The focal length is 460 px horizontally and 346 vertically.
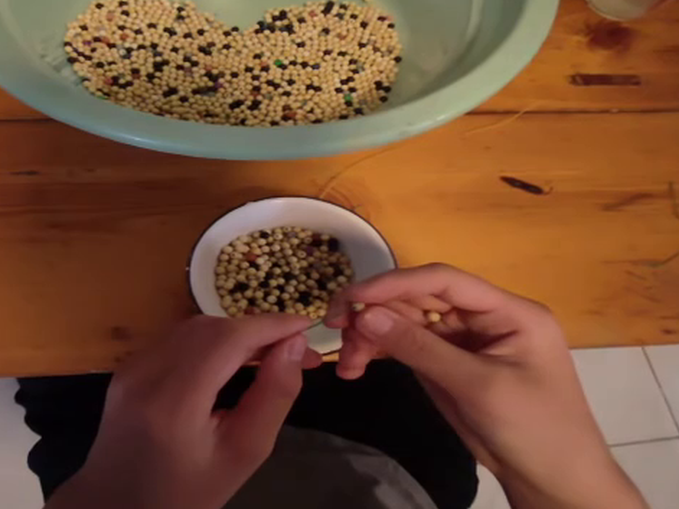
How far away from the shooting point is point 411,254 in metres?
0.32

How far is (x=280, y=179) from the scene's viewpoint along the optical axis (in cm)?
30.4

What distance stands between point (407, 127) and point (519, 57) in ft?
0.28

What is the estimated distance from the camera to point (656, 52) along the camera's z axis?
1.358 feet

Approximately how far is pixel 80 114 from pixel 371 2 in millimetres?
284

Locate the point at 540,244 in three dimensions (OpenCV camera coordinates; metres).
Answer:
(0.130, -0.013, 0.347)

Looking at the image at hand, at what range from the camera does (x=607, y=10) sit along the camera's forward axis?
1.300 feet

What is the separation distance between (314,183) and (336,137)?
10.6cm

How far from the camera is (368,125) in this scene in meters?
0.21

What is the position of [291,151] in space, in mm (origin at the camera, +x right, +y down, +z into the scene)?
(-22, -62, 203)

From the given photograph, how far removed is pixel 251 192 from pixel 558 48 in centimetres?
29.8

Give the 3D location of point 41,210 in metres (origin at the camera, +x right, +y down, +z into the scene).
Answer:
(-0.195, -0.036, 0.264)

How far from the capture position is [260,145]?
198mm

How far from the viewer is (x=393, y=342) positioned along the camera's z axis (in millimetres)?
193

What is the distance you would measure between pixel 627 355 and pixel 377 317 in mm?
849

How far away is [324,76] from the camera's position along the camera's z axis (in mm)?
322

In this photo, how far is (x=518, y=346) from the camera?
19.9cm

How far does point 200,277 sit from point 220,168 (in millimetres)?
106
